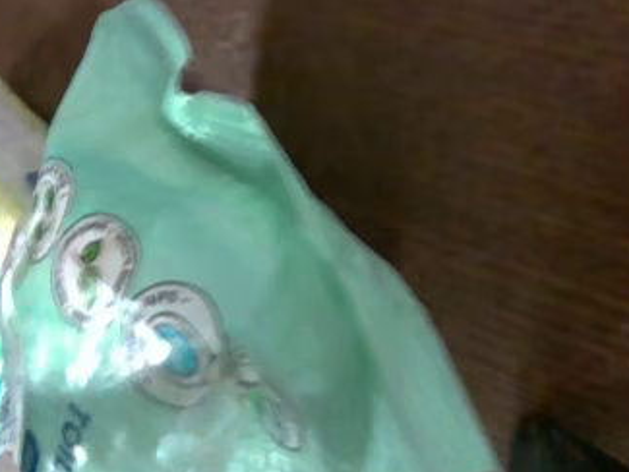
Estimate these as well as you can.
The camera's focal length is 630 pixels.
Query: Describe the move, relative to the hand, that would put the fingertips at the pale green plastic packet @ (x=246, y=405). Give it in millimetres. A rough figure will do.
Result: Right by 1 mm, up by 25 mm and back by 19 mm.
